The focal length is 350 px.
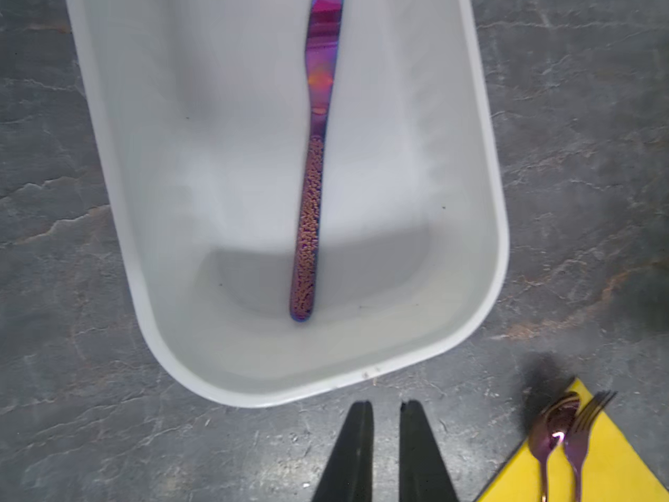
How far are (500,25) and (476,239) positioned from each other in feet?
0.500

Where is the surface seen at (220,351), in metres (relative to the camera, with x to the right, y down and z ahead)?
(-0.051, 0.043, 0.180)

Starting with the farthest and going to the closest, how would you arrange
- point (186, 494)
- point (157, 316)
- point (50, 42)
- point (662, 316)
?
point (662, 316), point (186, 494), point (50, 42), point (157, 316)

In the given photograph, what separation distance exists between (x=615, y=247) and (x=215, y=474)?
11.98 inches

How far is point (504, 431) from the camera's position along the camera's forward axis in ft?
0.793

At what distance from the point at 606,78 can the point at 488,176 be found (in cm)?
17.1

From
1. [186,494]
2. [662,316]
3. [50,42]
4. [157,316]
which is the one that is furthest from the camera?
[662,316]

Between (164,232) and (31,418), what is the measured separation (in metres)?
0.125

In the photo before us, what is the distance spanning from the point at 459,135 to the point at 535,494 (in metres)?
0.241

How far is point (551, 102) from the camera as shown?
0.227m

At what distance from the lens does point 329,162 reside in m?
0.215

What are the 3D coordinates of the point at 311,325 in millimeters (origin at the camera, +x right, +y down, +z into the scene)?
(-11, 40, 220)

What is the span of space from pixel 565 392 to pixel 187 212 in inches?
10.83

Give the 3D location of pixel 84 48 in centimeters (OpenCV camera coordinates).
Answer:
(-9.3, -7.2, 14.3)

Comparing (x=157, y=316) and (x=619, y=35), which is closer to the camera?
(x=157, y=316)

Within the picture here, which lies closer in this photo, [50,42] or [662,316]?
[50,42]

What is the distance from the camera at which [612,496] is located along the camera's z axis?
0.252m

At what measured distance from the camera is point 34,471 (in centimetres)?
21.8

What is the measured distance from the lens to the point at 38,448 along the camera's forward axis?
0.218m

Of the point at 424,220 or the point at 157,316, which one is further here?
the point at 424,220

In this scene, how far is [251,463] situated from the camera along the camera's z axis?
0.749ft

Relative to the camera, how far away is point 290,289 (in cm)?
22.1

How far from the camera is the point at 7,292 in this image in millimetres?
211
